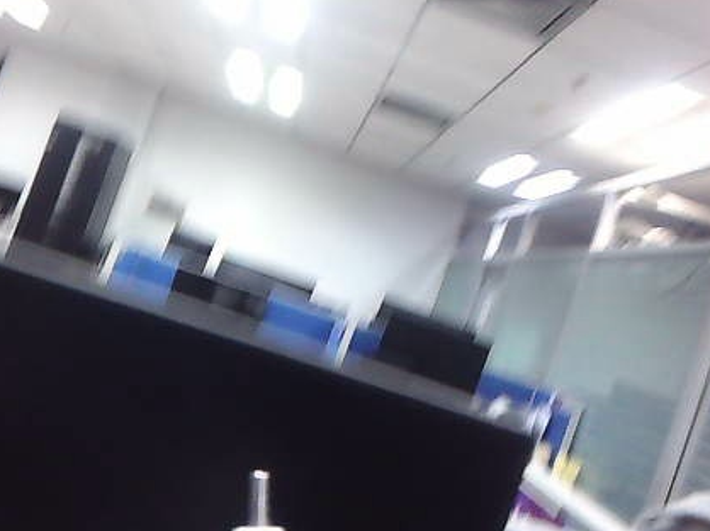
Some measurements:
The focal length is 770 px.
What's the distance to the point at x=85, y=82 from the camera position, in metres?
5.28
Compared with the point at x=687, y=0, is the point at x=259, y=445 closer to the camera?
yes
Check which of the point at x=629, y=370 and the point at x=269, y=204 is farther from the camera.
point at x=269, y=204
Is it more than 2.1 m from the camera to the point at x=649, y=374?
yes
Camera distance of the point at x=578, y=294, in metres?
4.03
Estimate how far the point at x=578, y=294 lies from the point at x=259, y=445 in the physical scene. Give it in metres.
3.79
